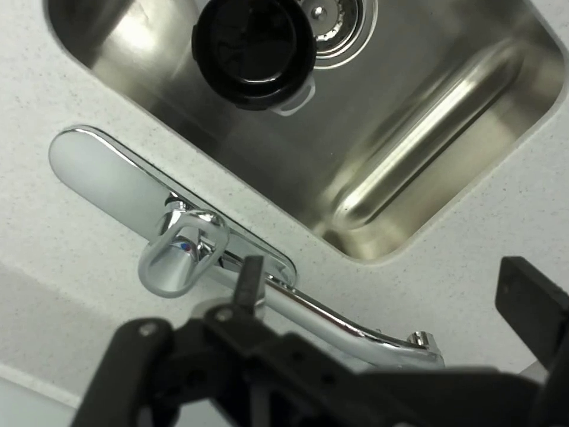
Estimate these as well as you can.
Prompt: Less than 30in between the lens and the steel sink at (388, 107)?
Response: Yes

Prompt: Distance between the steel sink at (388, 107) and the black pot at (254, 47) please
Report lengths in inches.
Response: 7.4in or so.

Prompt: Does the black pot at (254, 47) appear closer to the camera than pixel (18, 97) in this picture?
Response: No

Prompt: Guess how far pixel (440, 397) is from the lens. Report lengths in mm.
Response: That's 87mm.

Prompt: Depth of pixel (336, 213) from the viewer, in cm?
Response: Maybe 55.3cm.

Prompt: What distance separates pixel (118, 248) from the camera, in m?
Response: It's about 0.418m away.

